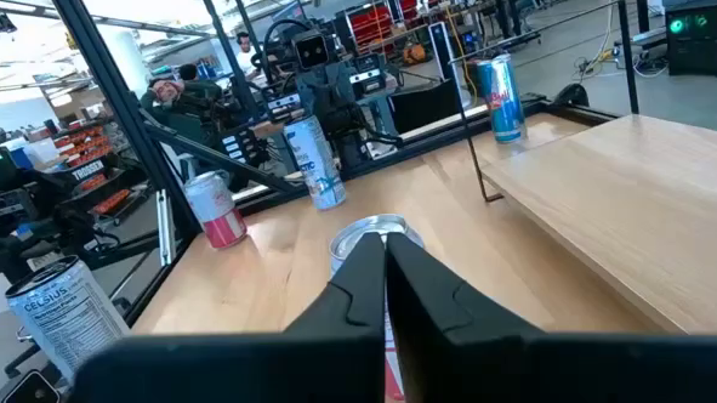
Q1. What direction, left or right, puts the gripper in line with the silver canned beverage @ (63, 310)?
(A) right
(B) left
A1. B

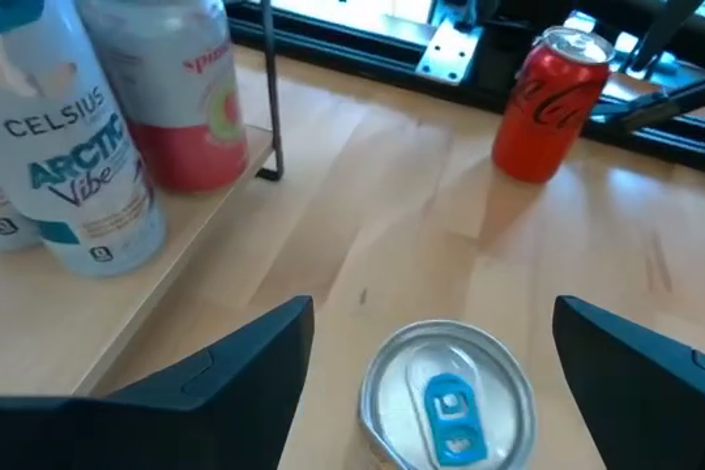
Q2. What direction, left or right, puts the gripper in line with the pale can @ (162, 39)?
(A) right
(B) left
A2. B

